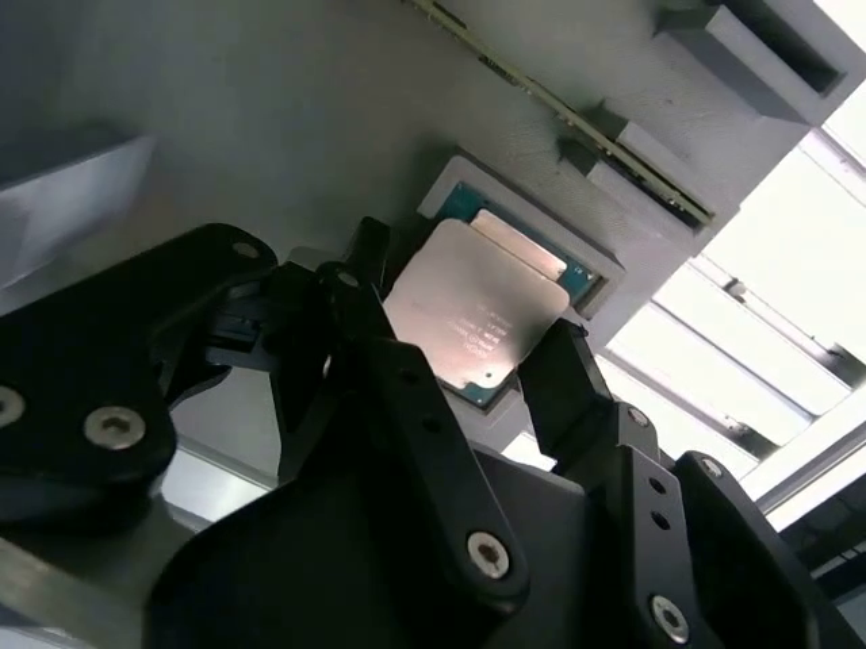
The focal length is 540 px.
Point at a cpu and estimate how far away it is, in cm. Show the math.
Position in the image: (474, 314)
Edges: (408, 261), (526, 354)
Apparent span = √((526 - 408)² + (354 - 261)²) = 150 px
Physical span ≈ 4.3 cm
Depth = focal length × physical span / apparent span = 540 × 4.3 / 150 = 15.5 cm
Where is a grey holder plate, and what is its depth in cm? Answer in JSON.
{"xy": [338, 122], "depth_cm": 13.8}
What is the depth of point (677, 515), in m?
0.087
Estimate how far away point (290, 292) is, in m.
0.107
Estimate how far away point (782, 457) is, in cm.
19.8
